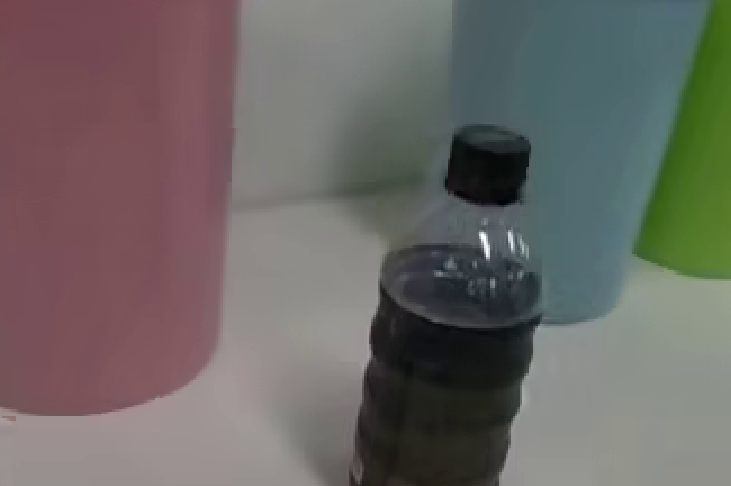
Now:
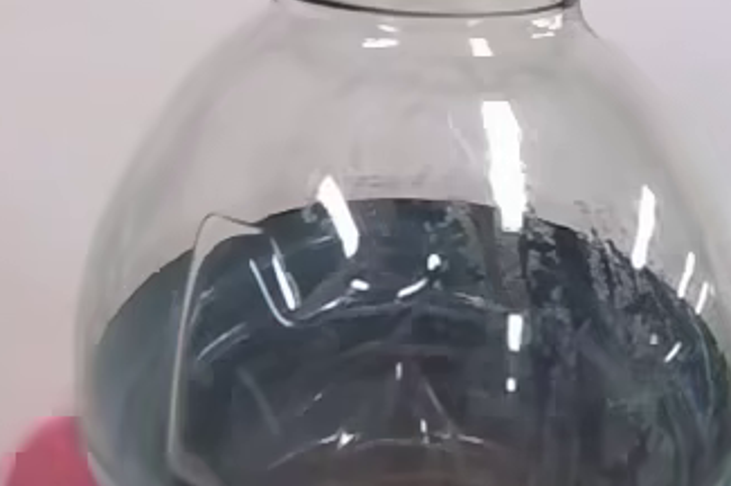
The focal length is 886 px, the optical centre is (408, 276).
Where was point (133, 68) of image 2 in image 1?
out of view
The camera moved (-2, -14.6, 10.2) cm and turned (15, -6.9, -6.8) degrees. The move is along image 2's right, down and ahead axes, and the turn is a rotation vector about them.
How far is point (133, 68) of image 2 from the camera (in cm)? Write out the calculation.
Match in image 1: out of view, so can't triangulate
Depth by eye ≈ 39.4 cm
